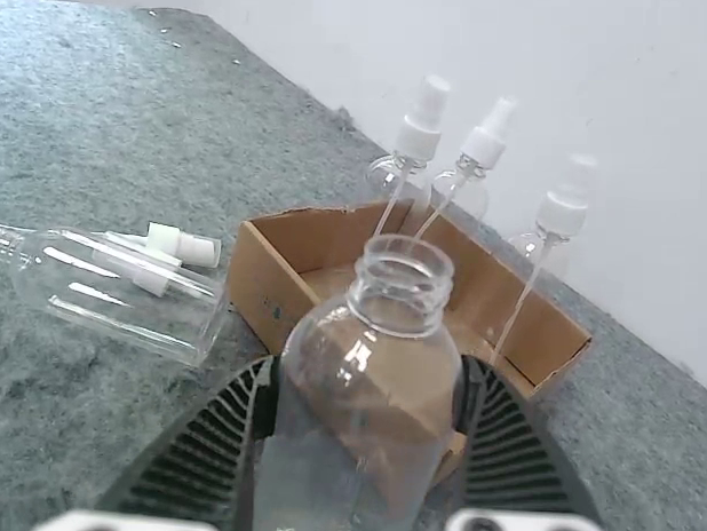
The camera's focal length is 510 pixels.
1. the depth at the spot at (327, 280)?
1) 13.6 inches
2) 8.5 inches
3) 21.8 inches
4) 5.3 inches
1
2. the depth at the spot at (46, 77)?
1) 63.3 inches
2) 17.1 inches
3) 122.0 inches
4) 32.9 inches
2
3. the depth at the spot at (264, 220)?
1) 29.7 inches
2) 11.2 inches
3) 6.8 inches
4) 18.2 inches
2
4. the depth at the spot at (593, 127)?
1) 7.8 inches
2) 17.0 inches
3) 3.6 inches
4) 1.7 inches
2
